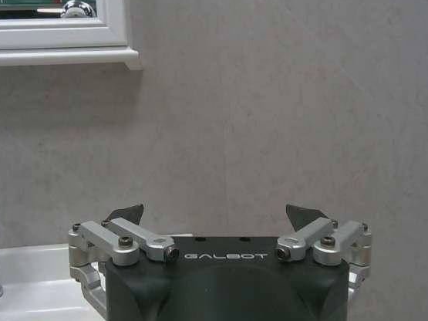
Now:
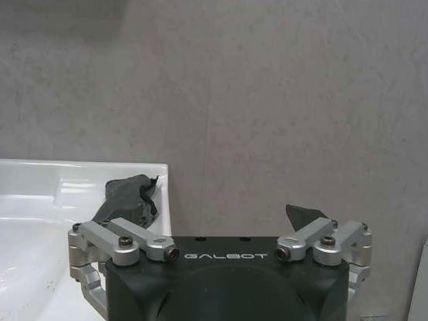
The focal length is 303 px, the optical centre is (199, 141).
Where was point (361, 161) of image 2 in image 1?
[384, 207]
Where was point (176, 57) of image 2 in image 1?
[189, 131]
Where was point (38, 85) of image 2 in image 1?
[65, 173]
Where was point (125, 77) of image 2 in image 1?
[144, 155]
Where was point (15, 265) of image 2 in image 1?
out of view
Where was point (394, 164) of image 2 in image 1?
[419, 206]
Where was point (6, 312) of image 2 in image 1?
out of view
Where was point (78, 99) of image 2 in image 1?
[102, 182]
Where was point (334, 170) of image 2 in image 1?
[358, 219]
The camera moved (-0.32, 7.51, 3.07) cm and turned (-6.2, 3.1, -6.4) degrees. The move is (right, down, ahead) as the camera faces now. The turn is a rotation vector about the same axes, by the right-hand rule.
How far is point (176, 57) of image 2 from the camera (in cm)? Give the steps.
In image 1: (189, 131)
Lens distortion: small
With the camera's turn undone = (189, 131) rotated by (6.2, -3.1, 6.4) degrees = (175, 96)
Disparity in y = 96 - 57 = 39 px
Pixels from centre = 96 - 141 = -45 px
Depth = (focal length * move down - pixels from centre * move ahead) / disparity = (303 * 7.51 - (-45) * 3.07) / 39 = (2275.53 - (-138.15)) / 39 = 2413.68 / 39 = 61.9 cm
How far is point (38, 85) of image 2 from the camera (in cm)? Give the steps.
In image 1: (65, 173)
Lens distortion: small
With the camera's turn undone = (65, 173) rotated by (6.2, -3.1, 6.4) degrees = (44, 124)
Disparity in y = 124 - 85 = 39 px
Pixels from centre = 124 - 141 = -17 px
Depth = (focal length * move down - pixels from centre * move ahead) / disparity = (303 * 7.51 - (-17) * 3.07) / 39 = (2275.53 - (-52.19)) / 39 = 2327.72 / 39 = 59.7 cm
